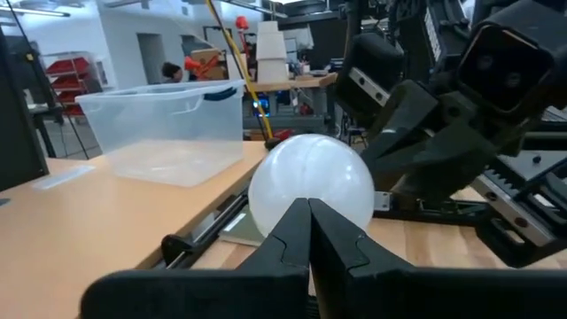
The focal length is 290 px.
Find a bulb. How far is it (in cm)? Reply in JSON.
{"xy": [312, 168], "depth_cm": 13.2}
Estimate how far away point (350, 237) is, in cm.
7.2
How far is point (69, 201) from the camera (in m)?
0.772
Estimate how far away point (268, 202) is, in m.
0.129
